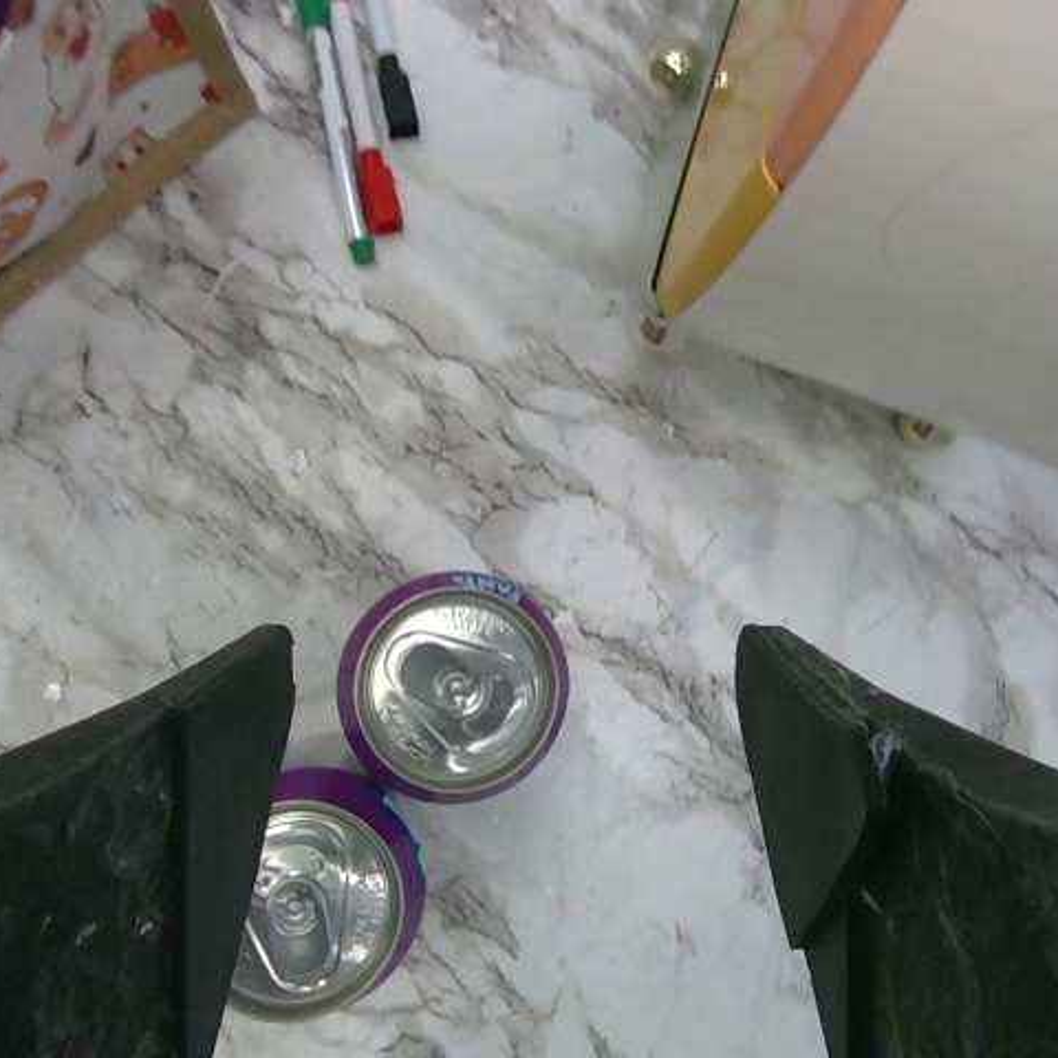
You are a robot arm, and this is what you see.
Edge to edge, the purple can at x=455, y=677 spans 61 mm.
